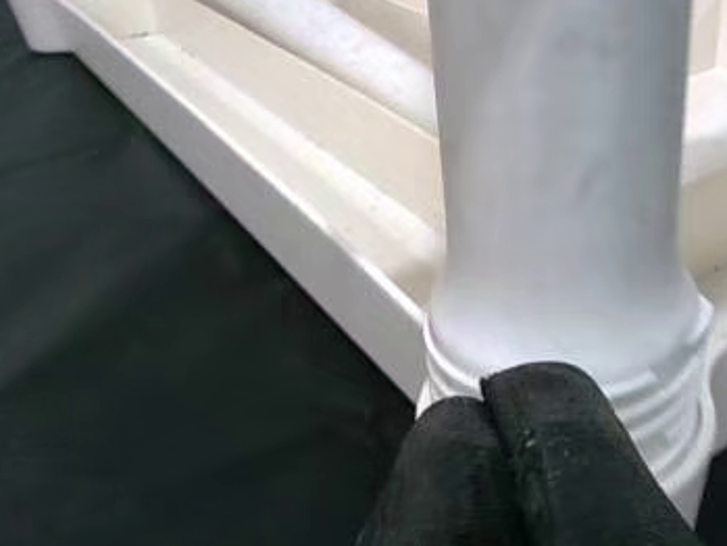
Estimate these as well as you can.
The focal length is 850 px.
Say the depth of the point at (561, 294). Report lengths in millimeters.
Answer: 111 mm
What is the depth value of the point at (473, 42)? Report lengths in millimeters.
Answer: 100 mm
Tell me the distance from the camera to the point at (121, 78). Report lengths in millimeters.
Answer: 368 mm
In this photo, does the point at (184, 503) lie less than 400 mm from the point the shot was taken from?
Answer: Yep
